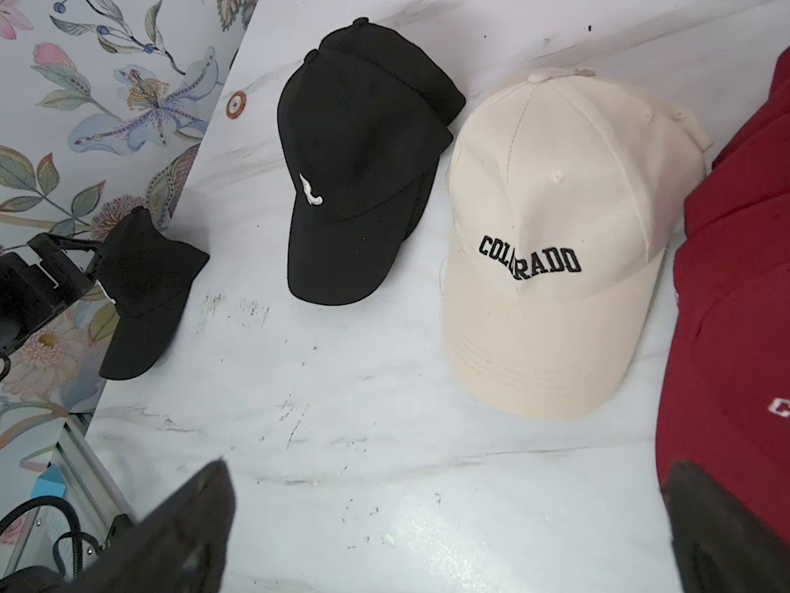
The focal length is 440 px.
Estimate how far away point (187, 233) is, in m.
0.637
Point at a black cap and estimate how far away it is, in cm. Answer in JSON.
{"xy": [147, 267], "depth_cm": 56.6}
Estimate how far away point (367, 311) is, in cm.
45.2
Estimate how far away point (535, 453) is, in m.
0.341
